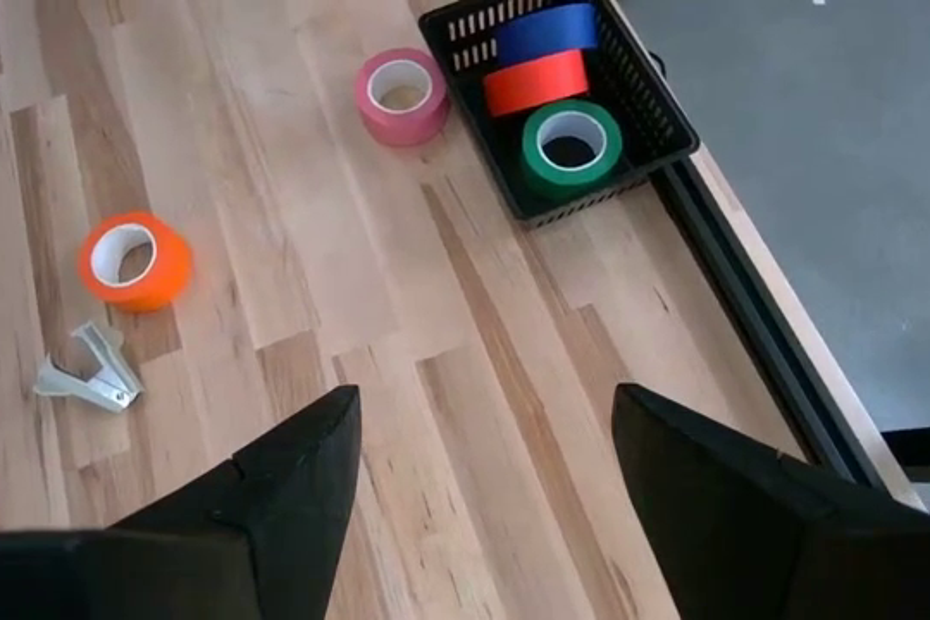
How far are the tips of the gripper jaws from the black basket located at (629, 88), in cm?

29.9cm

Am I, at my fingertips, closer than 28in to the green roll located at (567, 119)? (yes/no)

yes

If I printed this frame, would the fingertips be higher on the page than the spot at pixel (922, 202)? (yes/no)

no

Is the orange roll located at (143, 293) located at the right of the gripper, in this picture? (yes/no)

no

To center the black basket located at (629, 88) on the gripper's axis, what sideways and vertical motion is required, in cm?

right 10.5cm, then up 6.4cm

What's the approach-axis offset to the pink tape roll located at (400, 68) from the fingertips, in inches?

12.5in

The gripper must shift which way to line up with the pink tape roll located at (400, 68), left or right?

left

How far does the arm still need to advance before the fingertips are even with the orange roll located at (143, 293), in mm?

228mm

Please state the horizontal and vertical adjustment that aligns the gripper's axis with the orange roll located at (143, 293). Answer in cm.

left 19.5cm, then down 5.5cm

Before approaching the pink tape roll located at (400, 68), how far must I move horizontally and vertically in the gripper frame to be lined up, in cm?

left 3.9cm, then up 7.7cm

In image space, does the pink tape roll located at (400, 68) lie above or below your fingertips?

above

